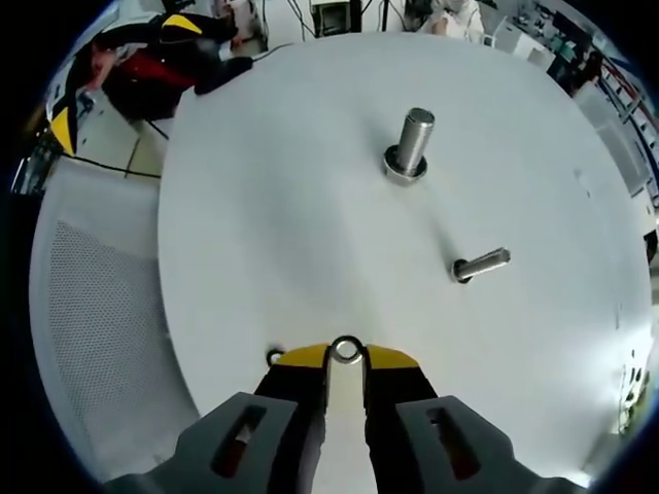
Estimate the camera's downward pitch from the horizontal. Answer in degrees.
73 deg
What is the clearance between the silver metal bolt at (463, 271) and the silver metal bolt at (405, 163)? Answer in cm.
6.7 cm
